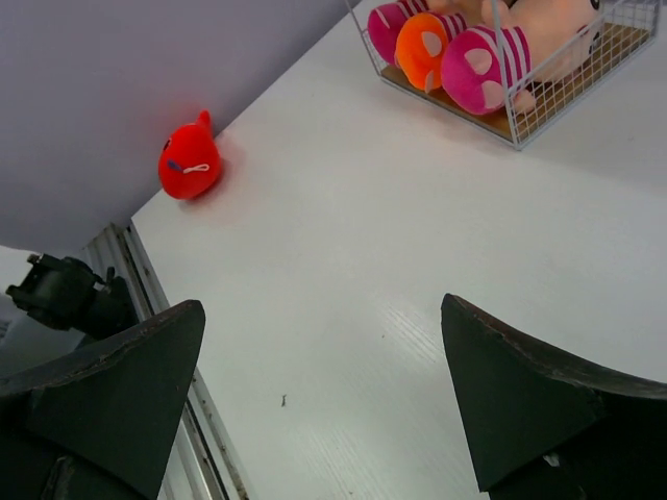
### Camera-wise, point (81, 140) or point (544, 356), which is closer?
point (544, 356)

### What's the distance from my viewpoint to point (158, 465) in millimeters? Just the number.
111

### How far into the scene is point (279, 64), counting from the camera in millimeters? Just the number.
869

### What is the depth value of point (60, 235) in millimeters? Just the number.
804

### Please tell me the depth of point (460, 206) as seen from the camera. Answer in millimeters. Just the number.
458

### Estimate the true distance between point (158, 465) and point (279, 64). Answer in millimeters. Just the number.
888

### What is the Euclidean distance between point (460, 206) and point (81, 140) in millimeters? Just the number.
684

